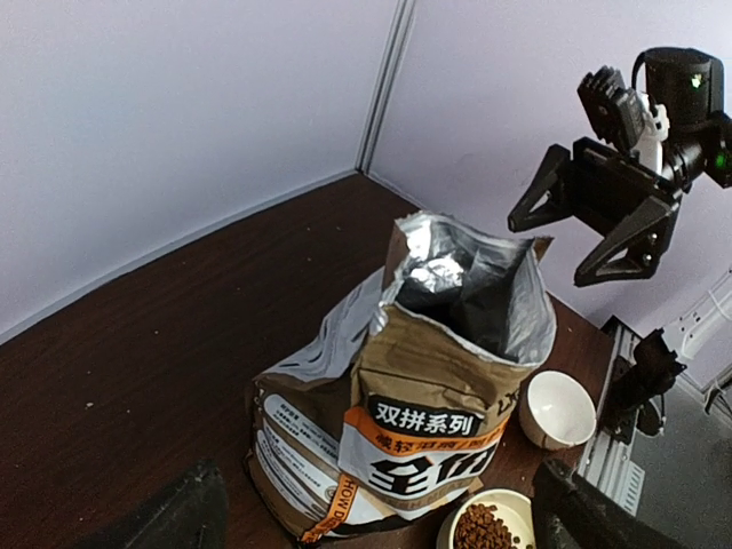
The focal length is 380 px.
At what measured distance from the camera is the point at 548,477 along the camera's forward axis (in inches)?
3.33

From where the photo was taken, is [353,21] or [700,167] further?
[353,21]

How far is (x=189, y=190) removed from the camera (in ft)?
1.903

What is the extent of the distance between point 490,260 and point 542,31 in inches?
24.64

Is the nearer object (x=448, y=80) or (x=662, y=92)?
(x=662, y=92)

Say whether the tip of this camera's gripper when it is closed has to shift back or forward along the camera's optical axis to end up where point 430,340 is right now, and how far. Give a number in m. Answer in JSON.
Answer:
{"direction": "forward", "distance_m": 0.068}

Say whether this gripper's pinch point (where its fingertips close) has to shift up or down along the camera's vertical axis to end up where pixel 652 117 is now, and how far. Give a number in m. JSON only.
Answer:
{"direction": "up", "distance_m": 0.165}

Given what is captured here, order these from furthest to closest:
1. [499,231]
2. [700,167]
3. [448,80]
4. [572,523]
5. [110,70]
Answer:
1. [499,231]
2. [448,80]
3. [110,70]
4. [700,167]
5. [572,523]

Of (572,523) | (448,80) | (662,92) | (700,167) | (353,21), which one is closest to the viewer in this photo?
(572,523)

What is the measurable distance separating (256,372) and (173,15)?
0.490 metres

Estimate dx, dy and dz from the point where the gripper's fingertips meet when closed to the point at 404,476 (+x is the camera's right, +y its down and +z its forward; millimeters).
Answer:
(16, 58, 113)

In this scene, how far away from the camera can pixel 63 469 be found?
30.0cm

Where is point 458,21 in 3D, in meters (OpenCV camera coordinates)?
(0.171, -0.548, 0.657)

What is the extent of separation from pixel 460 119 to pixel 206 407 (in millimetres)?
724

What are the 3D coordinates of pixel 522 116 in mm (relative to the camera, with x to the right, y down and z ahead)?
(294, -341, 684)

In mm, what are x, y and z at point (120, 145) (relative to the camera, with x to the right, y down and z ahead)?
(-352, -194, 430)

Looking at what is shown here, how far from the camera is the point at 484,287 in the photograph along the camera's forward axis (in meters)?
0.237

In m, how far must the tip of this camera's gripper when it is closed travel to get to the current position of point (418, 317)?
0.076

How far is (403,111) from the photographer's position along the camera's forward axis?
835 millimetres

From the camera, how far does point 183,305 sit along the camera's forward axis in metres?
0.510

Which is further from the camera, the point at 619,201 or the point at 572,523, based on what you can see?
the point at 619,201

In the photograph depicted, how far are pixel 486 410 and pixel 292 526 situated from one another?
0.235 meters

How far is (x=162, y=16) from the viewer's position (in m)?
0.362

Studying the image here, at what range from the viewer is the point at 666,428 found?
1.782 feet

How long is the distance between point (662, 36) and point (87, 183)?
3.105ft

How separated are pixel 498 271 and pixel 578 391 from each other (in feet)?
1.214

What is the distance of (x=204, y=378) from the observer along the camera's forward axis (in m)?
0.441
